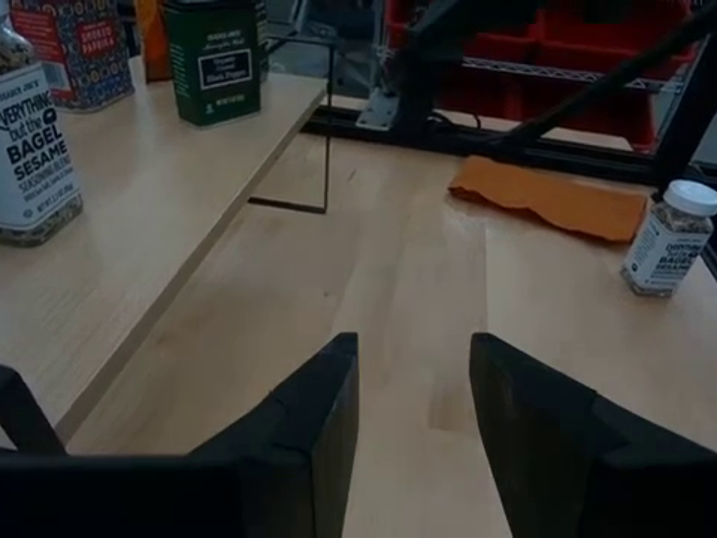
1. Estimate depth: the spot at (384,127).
28.6 inches.
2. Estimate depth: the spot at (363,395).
14.1 inches.
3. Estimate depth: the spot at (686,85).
24.7 inches.
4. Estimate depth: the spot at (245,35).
13.3 inches.
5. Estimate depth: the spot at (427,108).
27.3 inches.
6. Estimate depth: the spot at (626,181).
26.8 inches.
